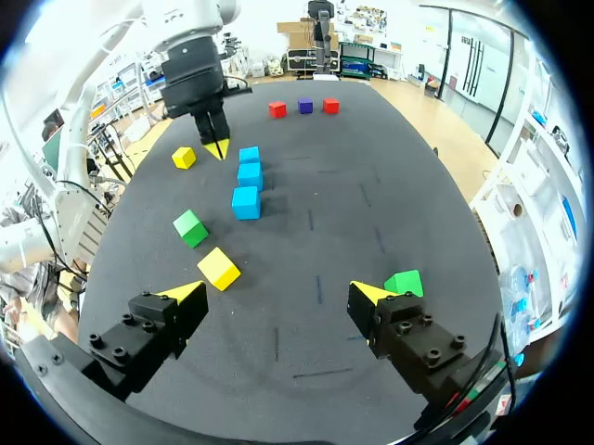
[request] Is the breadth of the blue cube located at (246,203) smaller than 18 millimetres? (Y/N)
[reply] N
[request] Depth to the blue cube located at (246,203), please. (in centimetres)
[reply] I'd estimate 22.9 centimetres.
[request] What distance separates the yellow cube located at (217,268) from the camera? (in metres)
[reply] Estimated at 0.183 metres.
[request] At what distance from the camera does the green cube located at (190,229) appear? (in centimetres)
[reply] 21.3 centimetres from the camera.
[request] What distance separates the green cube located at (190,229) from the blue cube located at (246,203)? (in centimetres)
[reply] About 7.4 centimetres.
